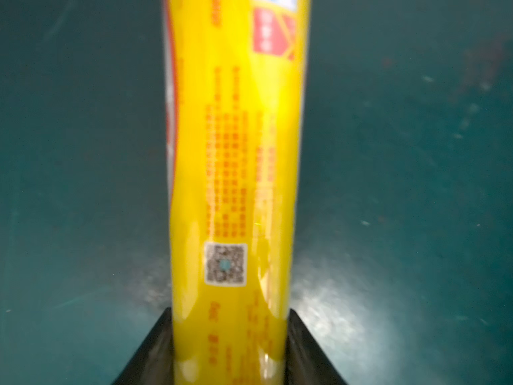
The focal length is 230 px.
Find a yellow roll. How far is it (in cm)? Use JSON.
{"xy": [234, 45], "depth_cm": 5.7}
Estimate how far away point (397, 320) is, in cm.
9.7
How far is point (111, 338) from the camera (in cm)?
10.4
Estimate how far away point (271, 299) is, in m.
0.069
